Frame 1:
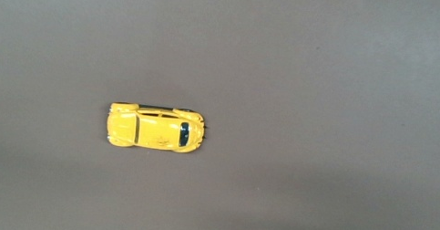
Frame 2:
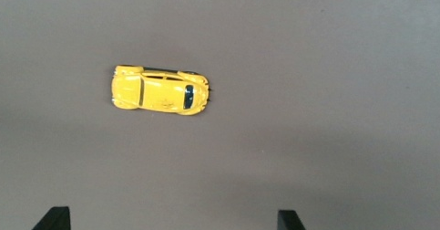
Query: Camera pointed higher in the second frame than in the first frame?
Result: no
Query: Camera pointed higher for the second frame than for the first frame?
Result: no
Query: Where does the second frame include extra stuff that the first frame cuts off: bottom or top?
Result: bottom
